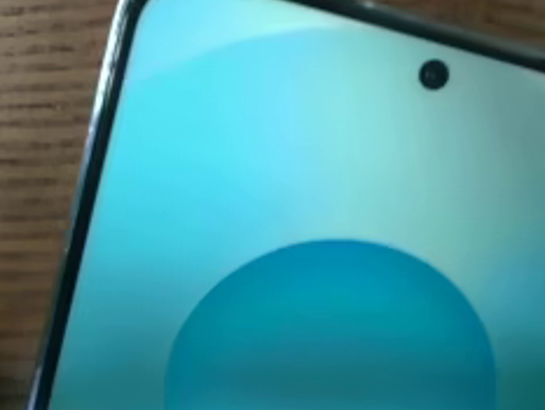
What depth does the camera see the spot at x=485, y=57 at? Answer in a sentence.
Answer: The camera's distance to the spot at x=485, y=57 comes out to 91 mm.
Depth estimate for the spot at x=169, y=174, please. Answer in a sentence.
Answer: The spot at x=169, y=174 has a depth from the camera of 93 mm.
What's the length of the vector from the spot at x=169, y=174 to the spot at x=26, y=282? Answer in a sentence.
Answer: The Euclidean distance from the spot at x=169, y=174 to the spot at x=26, y=282 measures 24 mm.
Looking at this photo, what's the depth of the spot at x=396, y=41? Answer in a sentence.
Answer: The spot at x=396, y=41 appears at a camera distance of 90 mm.
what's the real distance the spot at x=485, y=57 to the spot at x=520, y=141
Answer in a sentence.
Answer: The actual distance between the spot at x=485, y=57 and the spot at x=520, y=141 is close to 11 mm.
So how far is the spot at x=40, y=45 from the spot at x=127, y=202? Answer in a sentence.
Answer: distance from the spot at x=40, y=45 to the spot at x=127, y=202 is roughly 21 mm
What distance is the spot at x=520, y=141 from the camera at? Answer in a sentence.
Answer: Measured from the camera, the spot at x=520, y=141 is 93 mm away.
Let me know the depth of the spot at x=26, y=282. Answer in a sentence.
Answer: By my estimate, the spot at x=26, y=282 is 98 mm from the camera.
